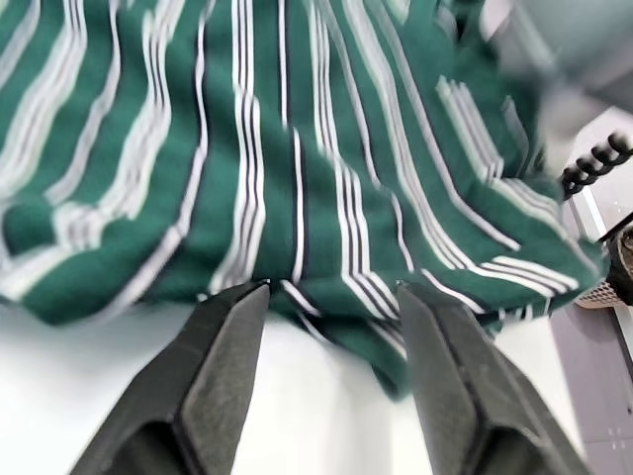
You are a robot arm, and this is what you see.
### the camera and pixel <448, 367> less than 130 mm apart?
Yes

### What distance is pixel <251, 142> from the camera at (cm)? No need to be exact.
Approximately 13 cm

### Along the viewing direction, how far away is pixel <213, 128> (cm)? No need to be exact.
Approximately 12 cm

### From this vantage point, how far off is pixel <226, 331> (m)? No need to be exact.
Approximately 0.07 m

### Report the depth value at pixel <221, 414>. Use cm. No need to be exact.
Approximately 6 cm

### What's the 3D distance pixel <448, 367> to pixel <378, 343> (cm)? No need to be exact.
Approximately 5 cm

